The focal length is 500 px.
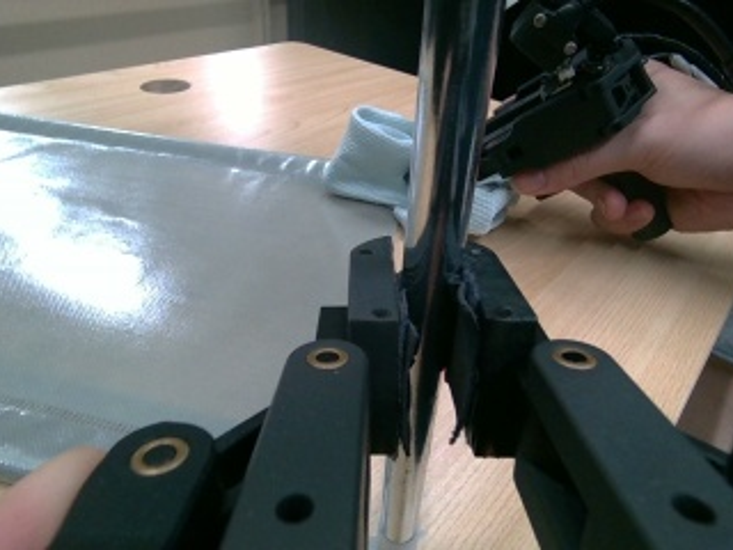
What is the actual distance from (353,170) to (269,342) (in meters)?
0.14

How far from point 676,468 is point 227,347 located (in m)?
0.19

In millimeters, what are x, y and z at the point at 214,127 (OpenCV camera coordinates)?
(-131, -127, 427)

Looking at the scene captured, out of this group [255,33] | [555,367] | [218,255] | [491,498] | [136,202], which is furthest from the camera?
[255,33]

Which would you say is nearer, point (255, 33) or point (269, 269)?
point (269, 269)

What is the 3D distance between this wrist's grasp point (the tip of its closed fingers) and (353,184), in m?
0.23

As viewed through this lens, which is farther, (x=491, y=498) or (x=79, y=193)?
(x=79, y=193)

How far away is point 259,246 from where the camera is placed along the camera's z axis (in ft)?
0.94

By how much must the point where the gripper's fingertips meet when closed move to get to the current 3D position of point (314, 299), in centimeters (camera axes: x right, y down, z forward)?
(-3.6, 1.0, 14.1)

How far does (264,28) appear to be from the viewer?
1809 millimetres

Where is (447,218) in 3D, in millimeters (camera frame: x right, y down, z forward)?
(14, -10, 85)

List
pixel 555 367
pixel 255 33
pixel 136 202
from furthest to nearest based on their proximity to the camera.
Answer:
1. pixel 255 33
2. pixel 136 202
3. pixel 555 367

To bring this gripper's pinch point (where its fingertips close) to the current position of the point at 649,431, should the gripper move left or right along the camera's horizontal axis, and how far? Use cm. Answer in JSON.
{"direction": "right", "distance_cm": 2.3}

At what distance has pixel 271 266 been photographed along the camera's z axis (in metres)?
0.27

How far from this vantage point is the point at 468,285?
90mm

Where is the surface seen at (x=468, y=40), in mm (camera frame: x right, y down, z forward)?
(14, -33, 70)

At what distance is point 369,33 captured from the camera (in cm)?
136.7

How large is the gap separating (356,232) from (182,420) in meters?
0.15

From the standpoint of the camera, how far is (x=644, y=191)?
28.0 cm

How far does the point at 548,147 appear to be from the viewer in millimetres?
258

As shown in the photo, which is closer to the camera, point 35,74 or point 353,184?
point 353,184

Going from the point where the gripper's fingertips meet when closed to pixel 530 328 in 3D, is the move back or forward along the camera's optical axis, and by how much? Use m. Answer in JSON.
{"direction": "back", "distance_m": 0.034}

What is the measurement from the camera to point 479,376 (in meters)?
0.08

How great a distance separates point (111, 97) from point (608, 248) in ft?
1.48

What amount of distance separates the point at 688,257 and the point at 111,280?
0.33m

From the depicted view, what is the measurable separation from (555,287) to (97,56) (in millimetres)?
1683

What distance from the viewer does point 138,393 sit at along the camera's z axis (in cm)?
19.9
